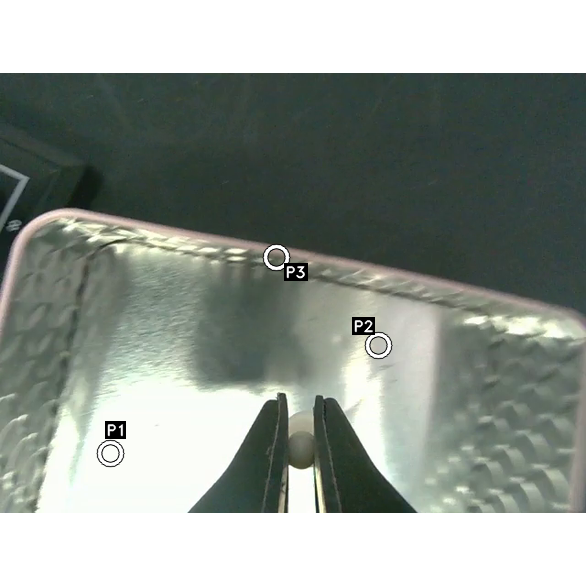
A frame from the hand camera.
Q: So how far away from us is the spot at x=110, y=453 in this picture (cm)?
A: 13.3 cm
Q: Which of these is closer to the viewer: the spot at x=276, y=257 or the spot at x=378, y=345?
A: the spot at x=276, y=257
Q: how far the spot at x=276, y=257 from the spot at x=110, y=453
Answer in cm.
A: 9.9 cm
